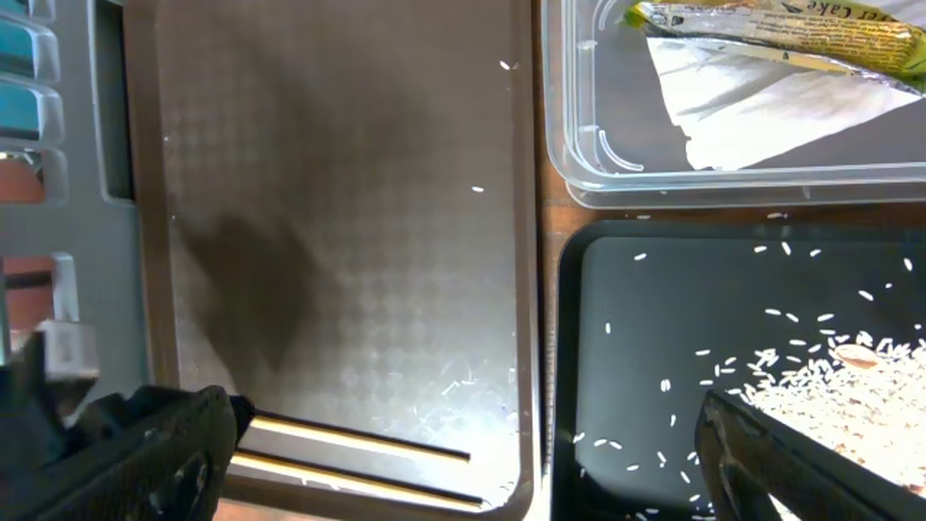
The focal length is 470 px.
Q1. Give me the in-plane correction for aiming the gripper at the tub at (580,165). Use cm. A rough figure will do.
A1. right by 7 cm; up by 1 cm

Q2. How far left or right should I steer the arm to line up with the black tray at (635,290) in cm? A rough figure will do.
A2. right by 10 cm

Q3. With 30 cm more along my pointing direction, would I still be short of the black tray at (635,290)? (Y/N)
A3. N

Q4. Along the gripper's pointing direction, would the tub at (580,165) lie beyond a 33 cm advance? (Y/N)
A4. N

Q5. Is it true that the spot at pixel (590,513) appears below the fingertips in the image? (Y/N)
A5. Y

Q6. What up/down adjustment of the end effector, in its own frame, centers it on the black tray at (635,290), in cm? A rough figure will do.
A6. down by 6 cm

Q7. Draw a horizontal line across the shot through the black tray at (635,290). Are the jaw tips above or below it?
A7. below

